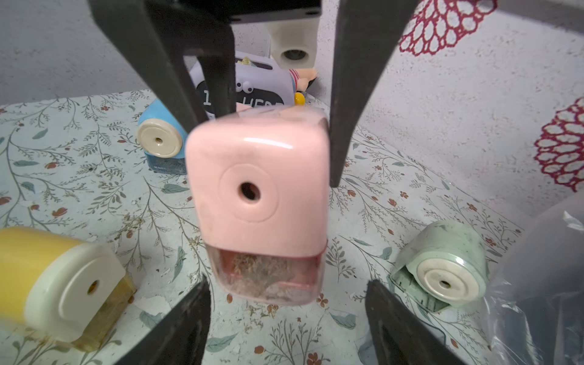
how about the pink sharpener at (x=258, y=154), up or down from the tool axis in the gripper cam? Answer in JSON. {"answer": "up"}
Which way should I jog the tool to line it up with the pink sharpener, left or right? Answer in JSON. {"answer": "left"}
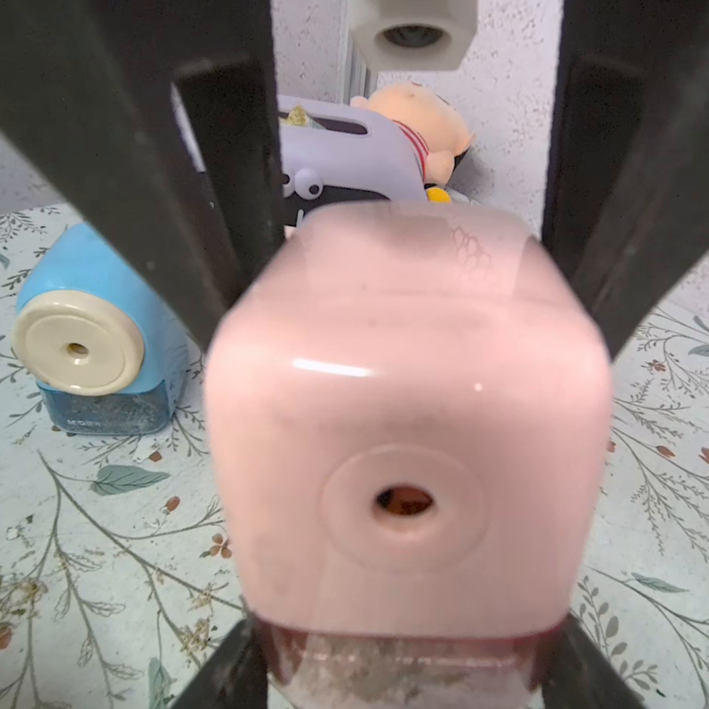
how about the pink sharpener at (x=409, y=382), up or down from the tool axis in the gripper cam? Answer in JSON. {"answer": "up"}
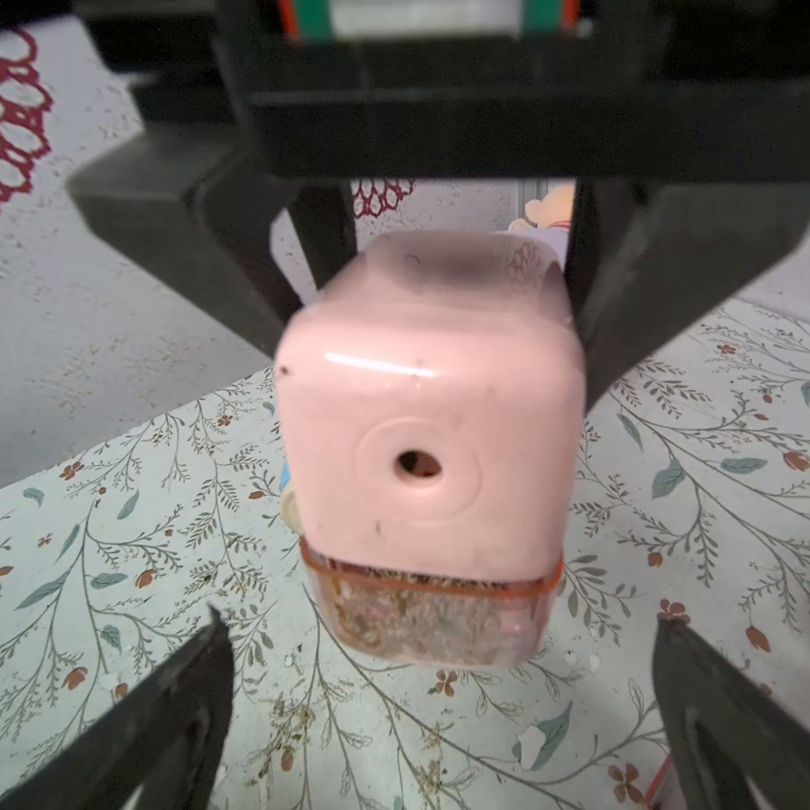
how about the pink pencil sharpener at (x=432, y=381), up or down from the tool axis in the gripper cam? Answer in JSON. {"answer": "up"}
